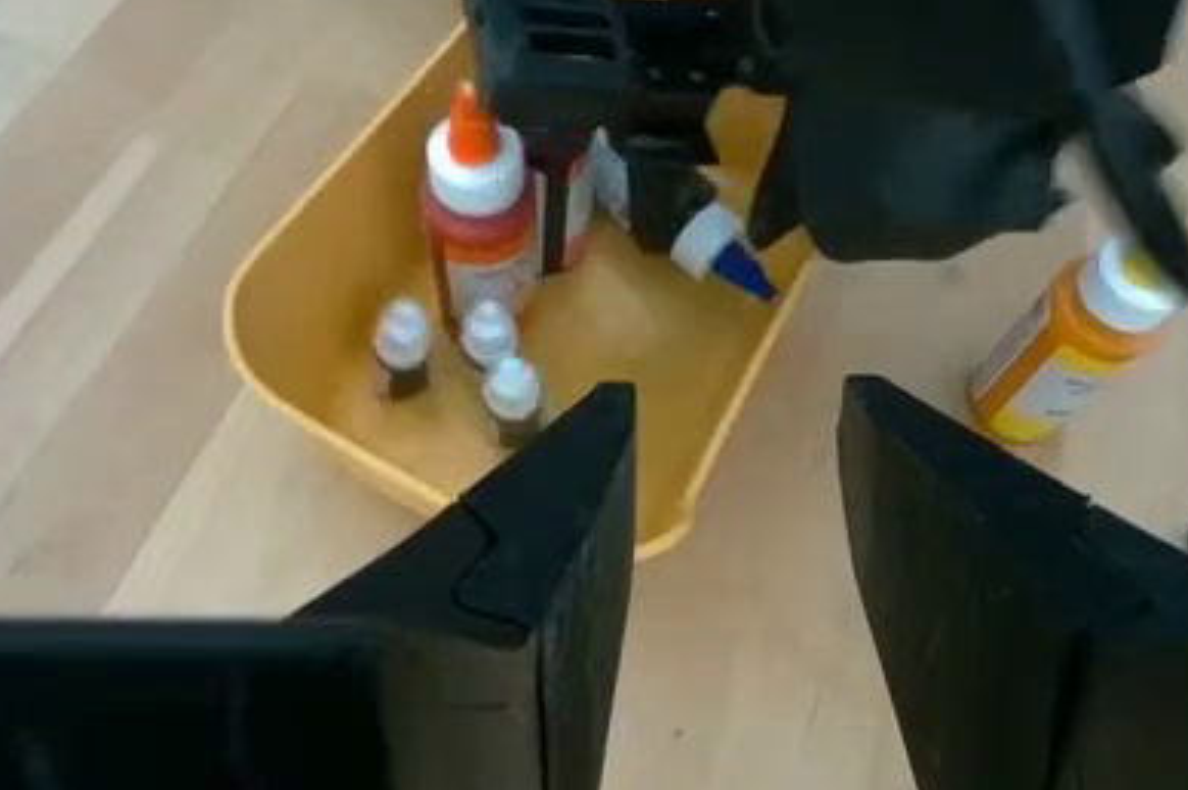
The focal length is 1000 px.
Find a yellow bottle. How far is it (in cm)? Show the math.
Pixel: (1085, 335)
Edge pixels: (1030, 310), (1101, 381)
Apparent size = sqrt((1101 - 1030)^2 + (381 - 310)^2) = 100 px
True size: about 3.1 cm
Distance from the camera = focal length * true size / apparent size = 1000 * 3.1 / 100 = 31.0 cm
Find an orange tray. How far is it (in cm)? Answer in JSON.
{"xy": [641, 326], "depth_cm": 36.7}
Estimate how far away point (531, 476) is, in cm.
7.9
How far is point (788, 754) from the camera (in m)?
0.295
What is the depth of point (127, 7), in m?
0.426
